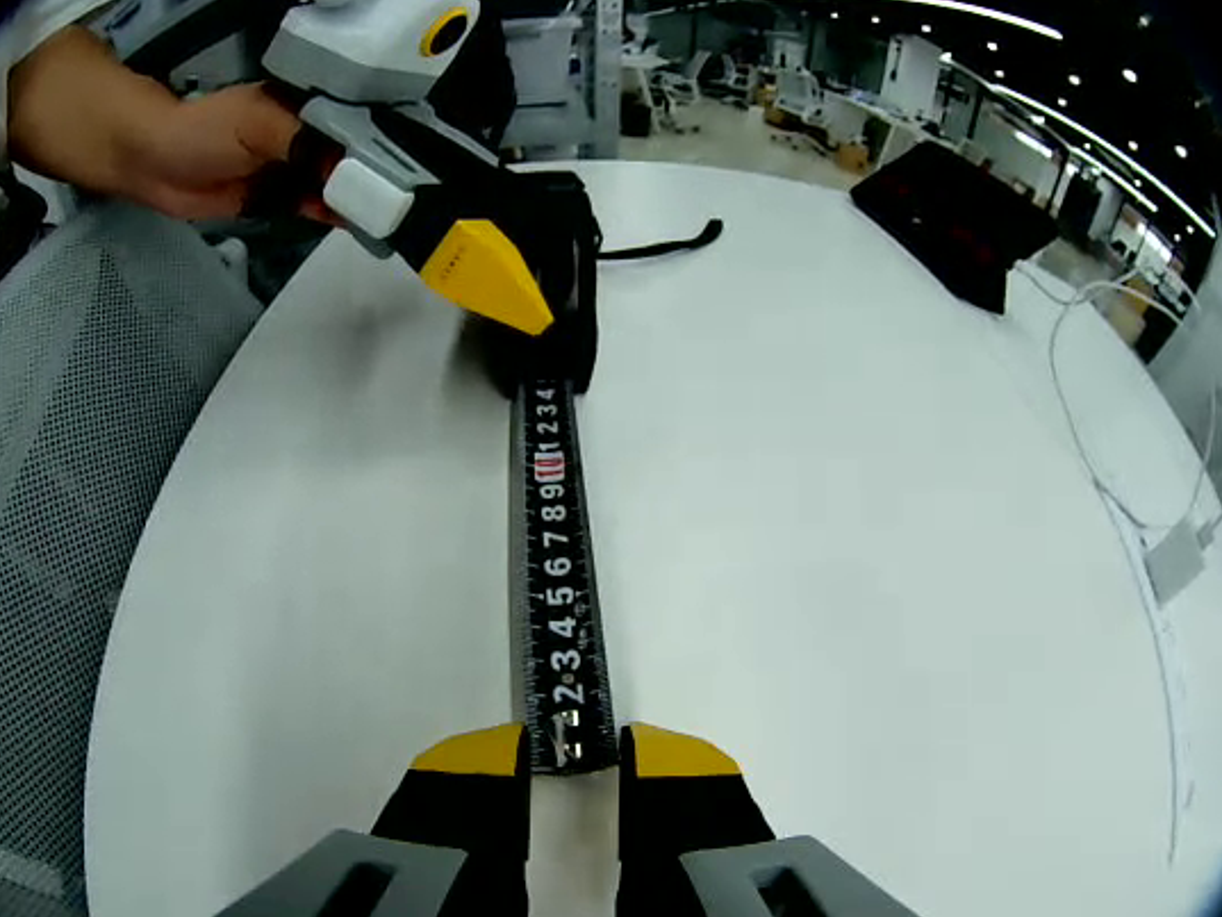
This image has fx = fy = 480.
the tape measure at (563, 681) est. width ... 2.4 centimetres
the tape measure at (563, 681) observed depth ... 11.6 centimetres
